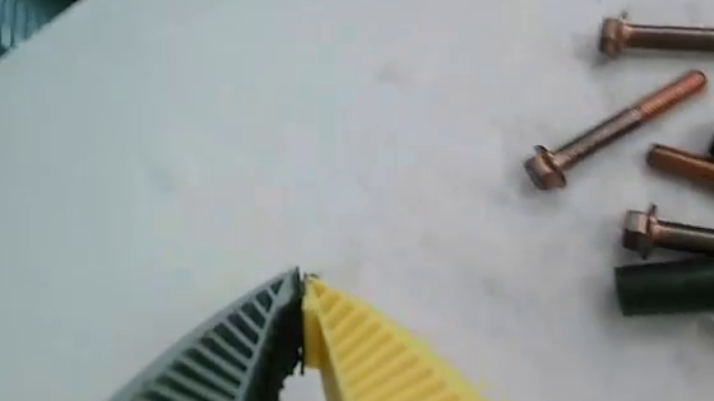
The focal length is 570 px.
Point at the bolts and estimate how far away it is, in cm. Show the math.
Location: (616, 129)
Endpoints: (529, 176), (700, 92)
Size in pixels = √((700 - 529)² + (176 - 92)²) = 191 px
True size ≈ 7.0 cm
Distance = focal length × true size / size in pixels = 570 × 7.0 / 191 = 20.9 cm
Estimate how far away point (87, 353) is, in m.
0.312
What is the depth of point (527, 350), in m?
0.217
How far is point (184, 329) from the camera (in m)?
0.289
